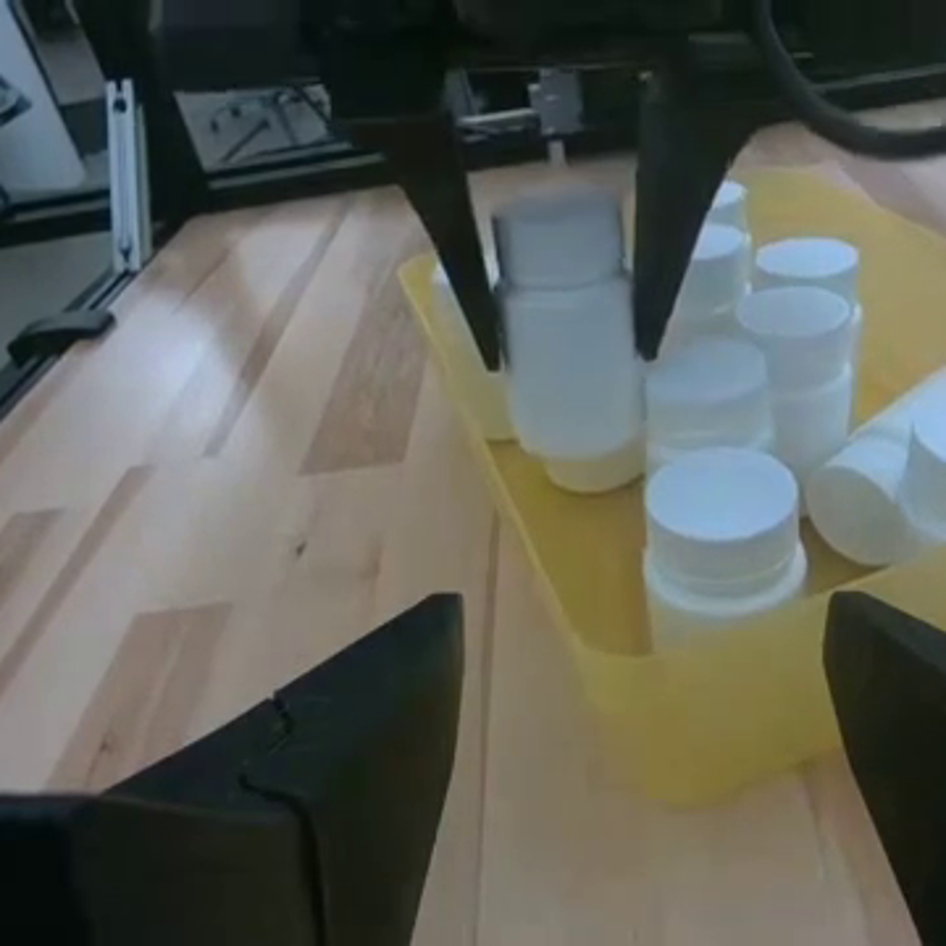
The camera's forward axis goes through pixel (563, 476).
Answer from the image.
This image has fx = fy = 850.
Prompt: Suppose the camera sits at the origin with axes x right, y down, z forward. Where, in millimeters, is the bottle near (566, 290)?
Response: [0, -50, 230]

